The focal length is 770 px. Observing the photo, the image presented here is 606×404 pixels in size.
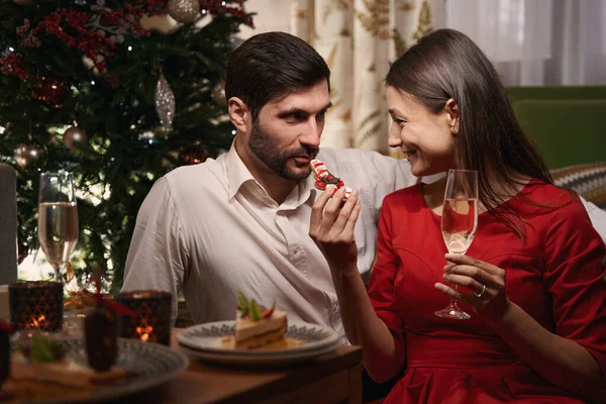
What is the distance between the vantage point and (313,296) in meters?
2.07

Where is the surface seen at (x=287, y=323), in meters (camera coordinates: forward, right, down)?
(1.22, -0.02, 0.19)

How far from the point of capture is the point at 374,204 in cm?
226

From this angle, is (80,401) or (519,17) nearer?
(80,401)

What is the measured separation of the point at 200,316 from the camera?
2107 millimetres

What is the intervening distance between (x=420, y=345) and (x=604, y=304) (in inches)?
17.1

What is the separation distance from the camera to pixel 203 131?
346cm

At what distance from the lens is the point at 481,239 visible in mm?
1862

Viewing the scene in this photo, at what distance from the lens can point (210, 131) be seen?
3.46m

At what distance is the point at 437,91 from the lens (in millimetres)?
1876

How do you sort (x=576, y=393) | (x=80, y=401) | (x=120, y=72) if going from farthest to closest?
(x=120, y=72) → (x=576, y=393) → (x=80, y=401)

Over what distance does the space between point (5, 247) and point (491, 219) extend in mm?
1450

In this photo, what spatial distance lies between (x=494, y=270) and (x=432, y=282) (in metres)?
0.38

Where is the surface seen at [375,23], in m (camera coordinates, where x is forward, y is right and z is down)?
(3.83, 0.36, -0.89)

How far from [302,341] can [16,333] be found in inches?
18.2

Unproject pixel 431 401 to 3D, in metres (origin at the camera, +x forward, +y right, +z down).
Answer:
(1.76, 0.29, 0.46)

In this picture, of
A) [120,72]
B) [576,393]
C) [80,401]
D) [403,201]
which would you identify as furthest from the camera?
[120,72]

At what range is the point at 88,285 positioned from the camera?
2.16 m

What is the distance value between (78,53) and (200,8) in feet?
1.89

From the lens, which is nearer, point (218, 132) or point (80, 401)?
point (80, 401)

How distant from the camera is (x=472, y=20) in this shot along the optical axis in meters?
3.66

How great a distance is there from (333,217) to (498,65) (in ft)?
7.46

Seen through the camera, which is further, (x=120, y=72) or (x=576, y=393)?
(x=120, y=72)
